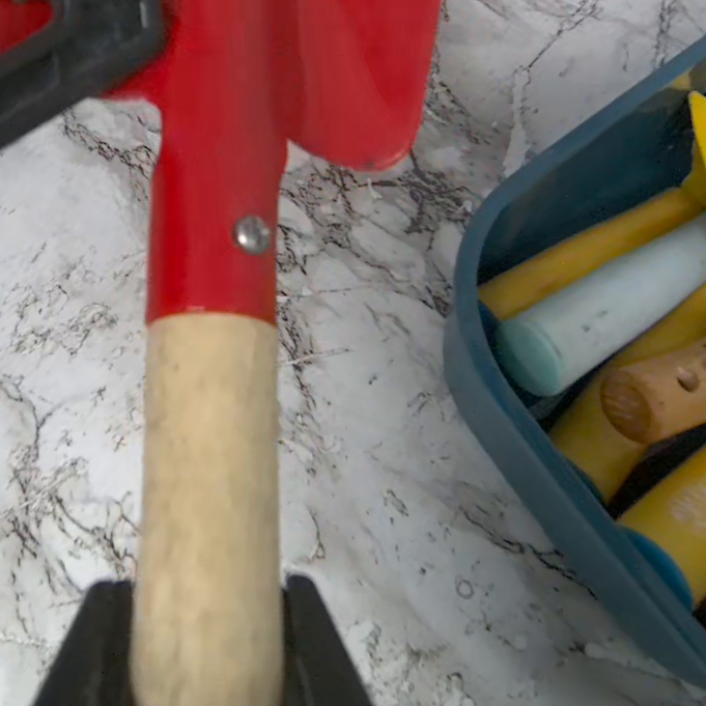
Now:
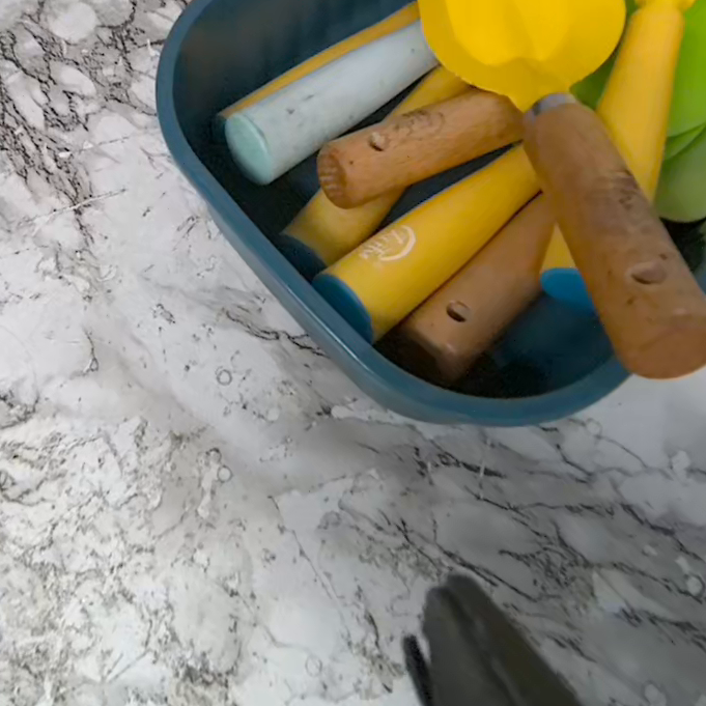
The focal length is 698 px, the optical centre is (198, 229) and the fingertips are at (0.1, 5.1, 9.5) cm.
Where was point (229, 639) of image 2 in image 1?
out of view
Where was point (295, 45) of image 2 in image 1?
[552, 221]
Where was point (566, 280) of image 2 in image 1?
out of view
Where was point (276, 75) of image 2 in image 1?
[531, 254]
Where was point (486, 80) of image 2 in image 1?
out of view
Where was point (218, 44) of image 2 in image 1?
[498, 230]
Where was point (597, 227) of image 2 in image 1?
out of view
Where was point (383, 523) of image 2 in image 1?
out of view
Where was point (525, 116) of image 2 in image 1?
out of view
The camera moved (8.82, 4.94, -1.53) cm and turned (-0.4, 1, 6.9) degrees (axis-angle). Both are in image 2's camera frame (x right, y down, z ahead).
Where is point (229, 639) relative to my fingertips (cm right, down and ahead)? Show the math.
In image 1: out of view, so can't triangulate
Depth ~ 21.6 cm
Right of the camera ~ 1.0 cm
Down from the camera ~ 11.8 cm
From the fingertips = (right, down, depth) - fingertips = (1.0, 11.8, 21.6) - (0.1, 5.1, 9.5) = (0.9, 6.7, 12.1) cm
If I closed now, would that point be between the fingertips? no
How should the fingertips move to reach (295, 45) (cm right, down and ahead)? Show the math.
In image 1: (552, 221)
Lens distortion: small
Corrected for the turn = (552, 221) rotated by (0.4, -1, -6.9) degrees = (533, 175)
Parallax in x = 533 - 295 = 238 px
Pixels from centre = 533 - 198 = 335 px
Depth = (focal length * move right - pixels from centre * move ahead) / parallax = (698 * 8.82 - 335 * (-1.53)) / 238 = (6156.36 - (-512.55)) / 238 = 6668.91 / 238 = 28.0 cm
Right of the camera ~ 3.9 cm
Down from the camera ~ -6.9 cm
From the fingertips = (right, down, depth) - fingertips = (3.9, -6.9, 28.0) - (0.1, 5.1, 9.5) = (3.8, -12.0, 18.5) cm
If I closed now, would that point be between the fingertips? no
